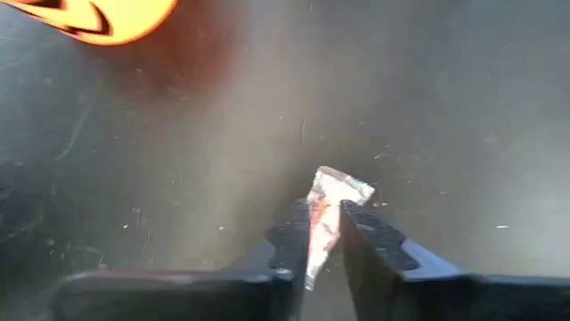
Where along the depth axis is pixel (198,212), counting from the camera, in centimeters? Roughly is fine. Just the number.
20
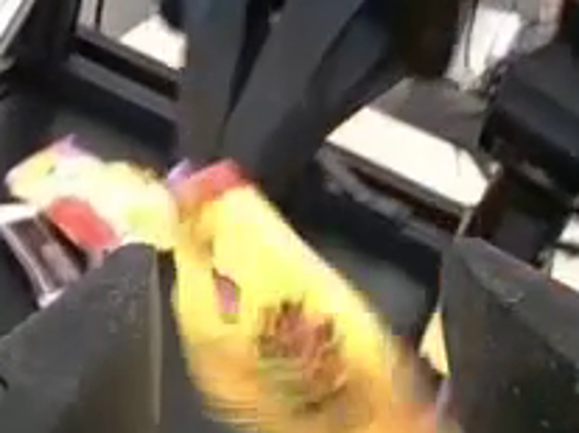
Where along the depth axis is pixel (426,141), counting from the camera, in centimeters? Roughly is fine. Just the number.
74
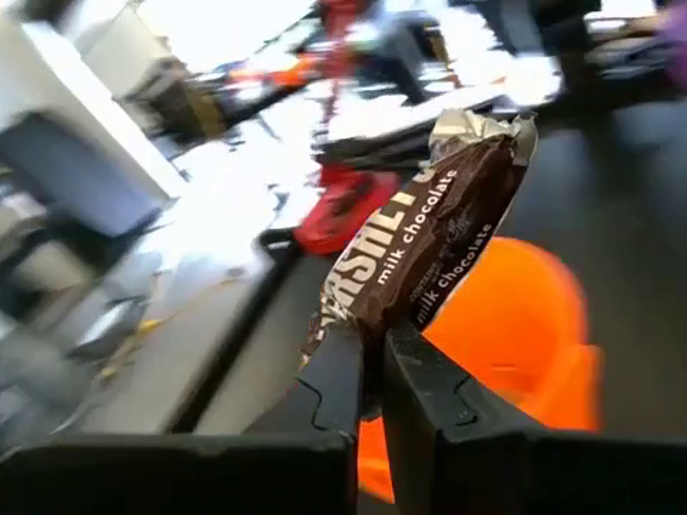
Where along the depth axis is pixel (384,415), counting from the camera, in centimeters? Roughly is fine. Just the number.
9
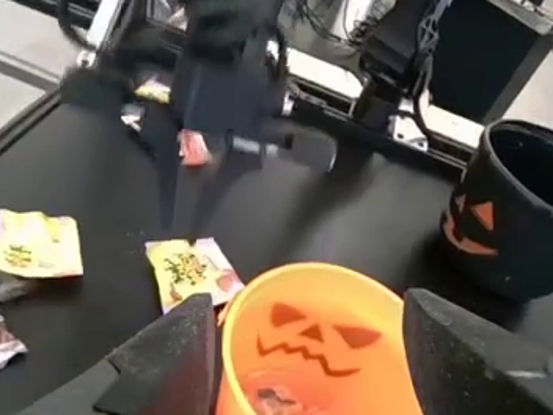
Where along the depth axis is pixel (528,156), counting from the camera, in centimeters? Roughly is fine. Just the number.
60
